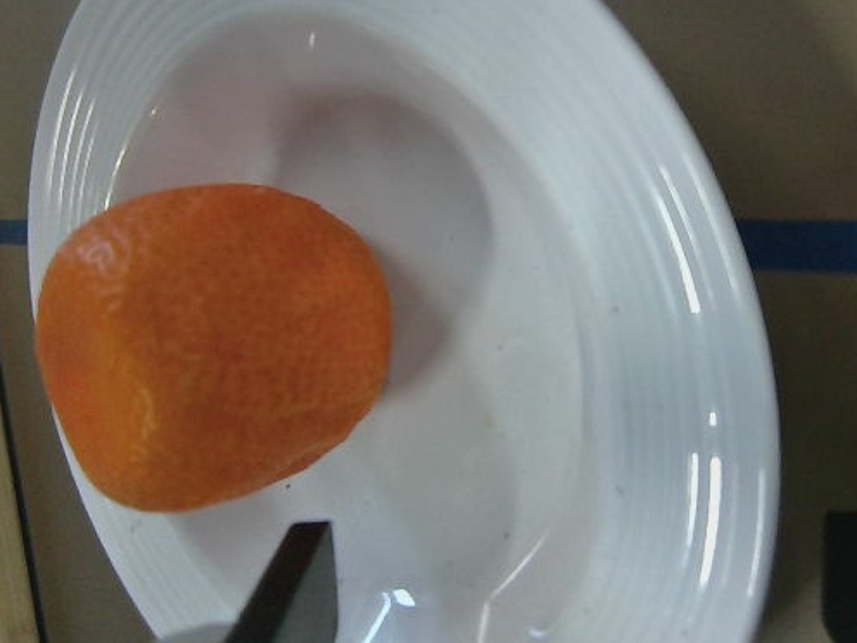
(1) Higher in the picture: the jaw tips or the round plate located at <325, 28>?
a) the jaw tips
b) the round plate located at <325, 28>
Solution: b) the round plate located at <325, 28>
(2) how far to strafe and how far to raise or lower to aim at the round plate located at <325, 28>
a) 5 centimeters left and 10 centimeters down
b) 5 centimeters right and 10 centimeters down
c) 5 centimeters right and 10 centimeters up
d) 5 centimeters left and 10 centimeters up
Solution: d) 5 centimeters left and 10 centimeters up
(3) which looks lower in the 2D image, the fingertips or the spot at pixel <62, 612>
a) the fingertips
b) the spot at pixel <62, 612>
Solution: b) the spot at pixel <62, 612>
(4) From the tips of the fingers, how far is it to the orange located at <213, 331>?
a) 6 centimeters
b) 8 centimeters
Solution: b) 8 centimeters
